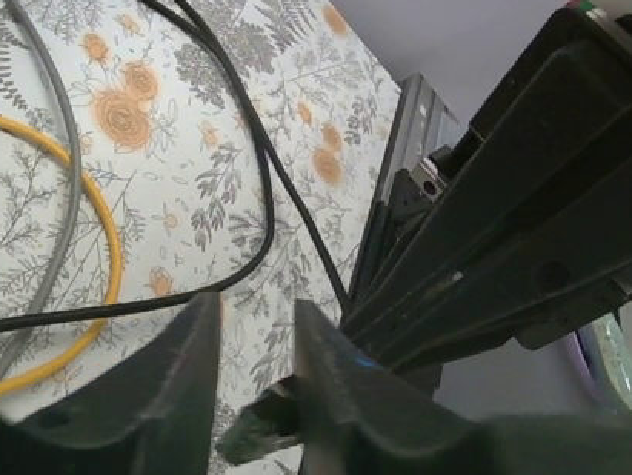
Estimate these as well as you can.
Question: How much deeper does the point at column 169, row 312 sit in the image than the point at column 505, row 257? Answer in mm. Format: JSON
Answer: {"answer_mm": 211}

Question: Range to the point at column 73, row 194? Answer in mm. Format: JSON
Answer: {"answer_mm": 346}

Question: If you measured from the camera, would the point at column 339, row 268 or the point at column 446, row 421 be closer? Format: JSON
Answer: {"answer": "point at column 446, row 421"}

Question: How far does the camera sit from the point at column 180, row 45? Answer in mm. Format: JSON
Answer: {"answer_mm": 474}

